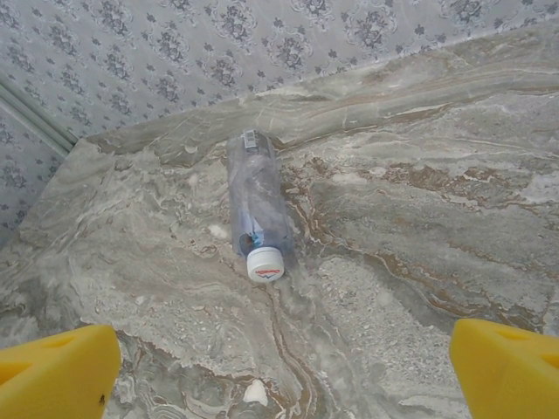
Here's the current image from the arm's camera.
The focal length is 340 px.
Prompt: The bottle less wide than 0.07 meters? (yes/no)
Response: yes

Prompt: The white cap less wide than 0.075 meters? (yes/no)
Response: yes

Prompt: What's the depth to the white cap in meters? Leave out the unit.
Response: 0.288

